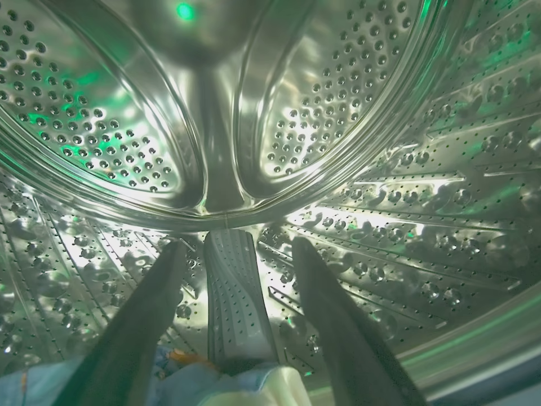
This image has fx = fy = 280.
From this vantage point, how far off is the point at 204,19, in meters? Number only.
0.229

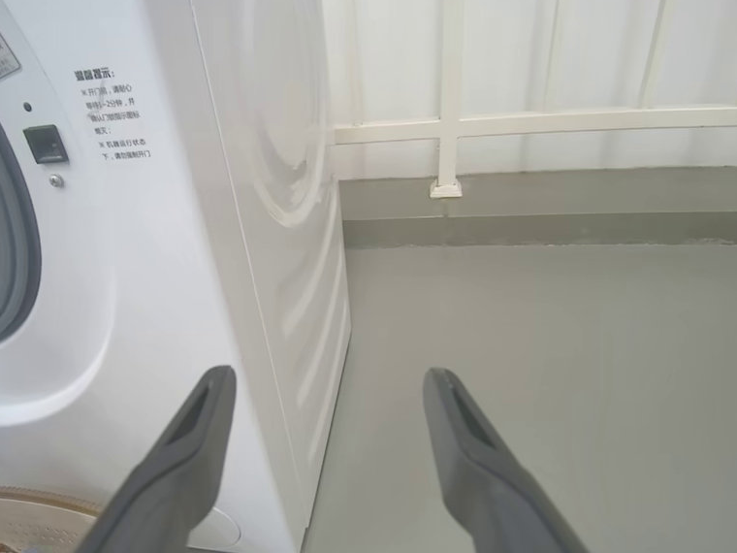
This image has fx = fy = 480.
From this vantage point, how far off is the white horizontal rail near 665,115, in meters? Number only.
1.076

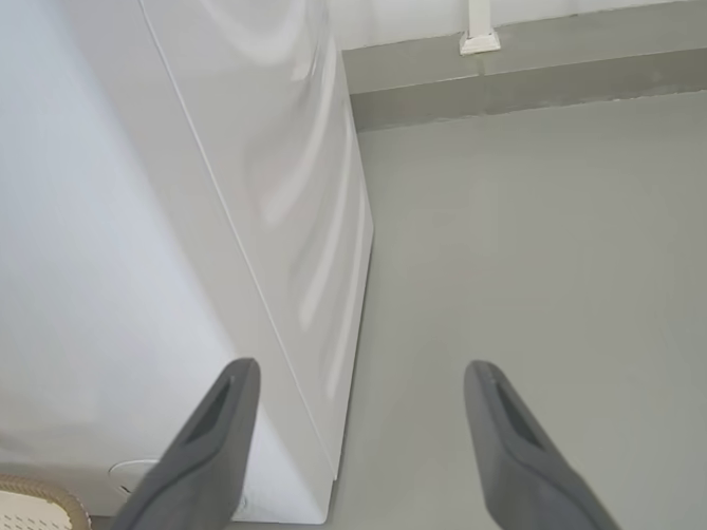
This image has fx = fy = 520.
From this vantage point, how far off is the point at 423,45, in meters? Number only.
1.125

